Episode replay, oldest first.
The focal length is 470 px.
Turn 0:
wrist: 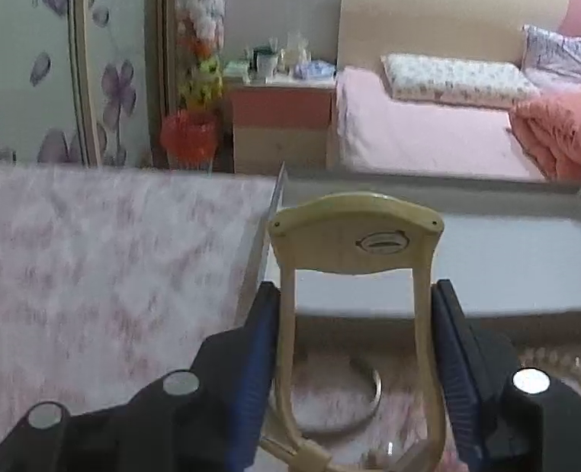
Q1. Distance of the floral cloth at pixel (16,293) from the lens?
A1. 1.1 ft.

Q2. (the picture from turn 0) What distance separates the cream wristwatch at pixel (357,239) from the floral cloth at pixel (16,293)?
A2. 1.0 ft.

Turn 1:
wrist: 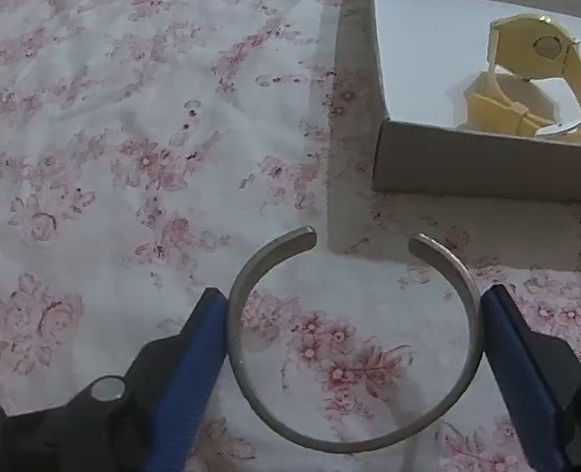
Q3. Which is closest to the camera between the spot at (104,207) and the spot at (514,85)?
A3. The spot at (104,207).

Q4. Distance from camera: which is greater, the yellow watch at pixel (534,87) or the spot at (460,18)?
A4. The spot at (460,18).

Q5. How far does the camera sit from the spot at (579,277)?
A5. 0.5 ft.

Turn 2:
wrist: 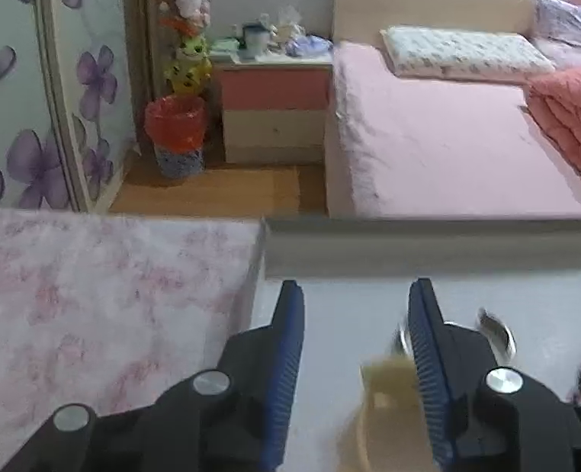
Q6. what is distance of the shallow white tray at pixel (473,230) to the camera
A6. 1.0 ft.

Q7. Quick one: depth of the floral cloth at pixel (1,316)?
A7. 0.9 ft.

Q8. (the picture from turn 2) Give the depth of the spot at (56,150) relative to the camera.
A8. 4.5 ft.

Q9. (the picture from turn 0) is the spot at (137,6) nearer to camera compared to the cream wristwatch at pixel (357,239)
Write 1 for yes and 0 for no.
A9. 0

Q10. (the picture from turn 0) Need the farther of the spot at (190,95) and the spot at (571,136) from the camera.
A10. The spot at (190,95).

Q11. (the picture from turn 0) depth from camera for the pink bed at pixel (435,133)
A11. 4.8 ft.

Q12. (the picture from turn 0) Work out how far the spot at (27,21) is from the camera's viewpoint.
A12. 3.5 ft.

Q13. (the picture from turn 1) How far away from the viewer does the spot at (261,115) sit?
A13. 0.7 ft.

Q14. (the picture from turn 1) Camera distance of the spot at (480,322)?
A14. 0.4 ft.

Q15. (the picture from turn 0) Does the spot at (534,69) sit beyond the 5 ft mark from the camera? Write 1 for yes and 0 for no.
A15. 1

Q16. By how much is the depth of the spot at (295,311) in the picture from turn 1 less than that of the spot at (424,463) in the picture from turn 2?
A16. 0.1 ft.

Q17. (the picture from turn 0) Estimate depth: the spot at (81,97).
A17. 4.8 ft.

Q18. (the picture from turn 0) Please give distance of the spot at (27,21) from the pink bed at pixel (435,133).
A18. 4.4 ft.

